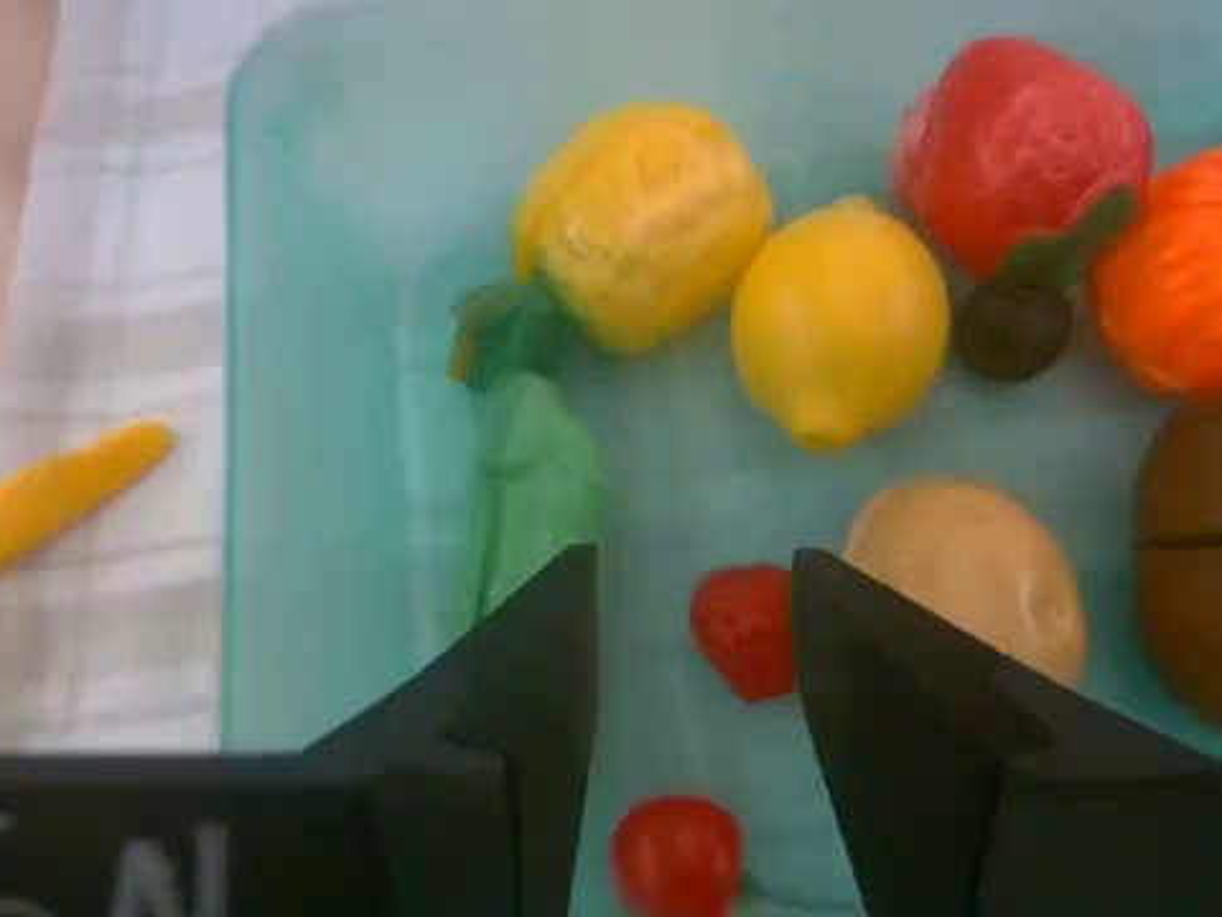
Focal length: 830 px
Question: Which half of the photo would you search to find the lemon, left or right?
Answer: right

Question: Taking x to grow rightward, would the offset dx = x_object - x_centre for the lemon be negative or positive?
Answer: positive

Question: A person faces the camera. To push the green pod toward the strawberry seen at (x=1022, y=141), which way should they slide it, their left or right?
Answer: left

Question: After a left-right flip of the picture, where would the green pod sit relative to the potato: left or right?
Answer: right

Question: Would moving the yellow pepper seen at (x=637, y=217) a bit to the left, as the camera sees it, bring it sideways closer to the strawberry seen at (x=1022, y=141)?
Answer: no

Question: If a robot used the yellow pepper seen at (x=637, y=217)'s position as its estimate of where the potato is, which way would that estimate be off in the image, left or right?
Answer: left

